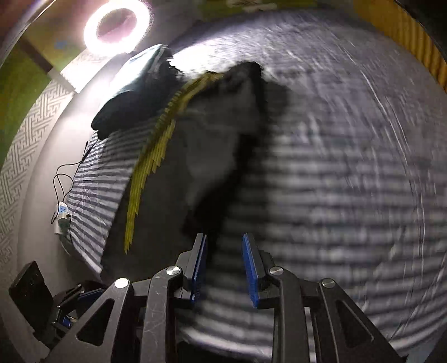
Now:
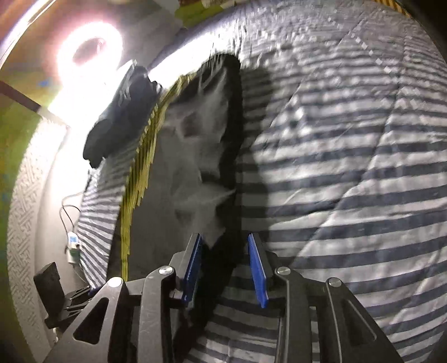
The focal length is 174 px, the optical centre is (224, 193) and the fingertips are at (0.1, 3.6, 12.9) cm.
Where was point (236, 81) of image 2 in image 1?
[259, 91]
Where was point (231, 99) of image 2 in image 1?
[253, 107]
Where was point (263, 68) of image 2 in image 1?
[287, 85]
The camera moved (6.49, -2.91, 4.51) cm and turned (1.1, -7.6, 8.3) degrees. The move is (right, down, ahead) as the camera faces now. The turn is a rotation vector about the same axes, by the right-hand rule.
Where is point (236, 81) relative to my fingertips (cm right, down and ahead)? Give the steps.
Same point in image 1: (259, 91)
Lens distortion: too large to triangulate
Estimated depth ≈ 20.5 cm
Right of the camera ≈ 1.7 cm
Down from the camera ≈ -15.6 cm
Offset = (right, down, depth) − fingertips = (1.7, -15.6, 20.5) − (0.1, 3.6, 12.9) = (1.6, -19.2, 7.6) cm
Between the fingers? no
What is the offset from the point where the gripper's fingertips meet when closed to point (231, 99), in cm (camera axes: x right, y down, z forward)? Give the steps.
Same point in image 1: (253, 107)
Lens distortion: too large to triangulate
Estimated depth ≈ 18.7 cm
Right of the camera ≈ 0.8 cm
Down from the camera ≈ -11.3 cm
Offset = (right, down, depth) − fingertips = (0.8, -11.3, 18.7) − (0.1, 3.6, 12.9) = (0.7, -14.9, 5.8) cm
Between the fingers? no
